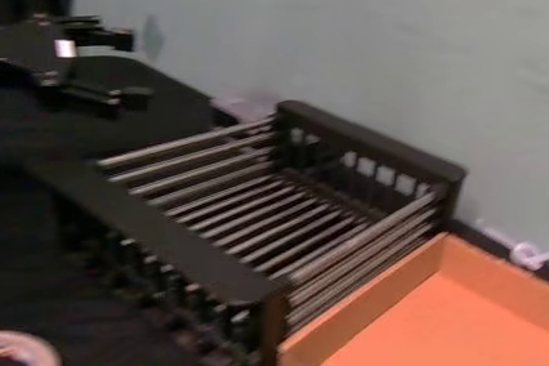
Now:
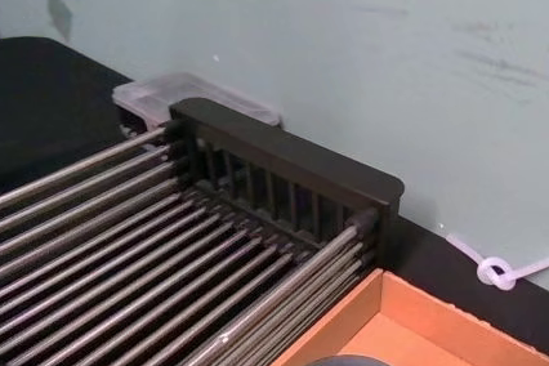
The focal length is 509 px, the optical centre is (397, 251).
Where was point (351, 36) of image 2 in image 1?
[425, 65]
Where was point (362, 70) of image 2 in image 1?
[431, 91]
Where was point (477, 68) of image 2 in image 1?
[526, 92]
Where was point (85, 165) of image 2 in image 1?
[217, 136]
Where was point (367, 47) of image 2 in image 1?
[438, 73]
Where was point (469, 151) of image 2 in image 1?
[513, 156]
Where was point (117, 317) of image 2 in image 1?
[235, 251]
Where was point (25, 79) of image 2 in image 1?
[120, 86]
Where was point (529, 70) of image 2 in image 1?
out of view
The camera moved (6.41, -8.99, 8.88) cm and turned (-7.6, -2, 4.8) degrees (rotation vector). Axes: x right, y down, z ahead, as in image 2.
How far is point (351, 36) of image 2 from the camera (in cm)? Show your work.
In image 1: (425, 65)
Lens distortion: small
With the camera's turn undone = (425, 65) rotated by (7.6, 2, -4.8) degrees = (425, -19)
Disparity in x = 425 − 351 = 74 px
Pixels from centre = 425 − 397 = 28 px
Depth = (focal length × move right − pixels from centre × move ahead) / disparity = (509 × 6.41 − 28 × 8.88) / 74 = (3262.69 − 248.64) / 74 = 3014.05 / 74 = 40.7 cm
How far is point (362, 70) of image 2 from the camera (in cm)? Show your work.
In image 1: (431, 91)
Lens distortion: small
With the camera's turn undone = (431, 91) rotated by (7.6, 2, -4.8) degrees = (434, 9)
Disparity in x = 434 − 362 = 72 px
Pixels from centre = 434 − 397 = 37 px
Depth = (focal length × move right − pixels from centre × move ahead) / disparity = (509 × 6.41 − 37 × 8.88) / 72 = (3262.69 − 328.56) / 72 = 2934.13 / 72 = 40.8 cm
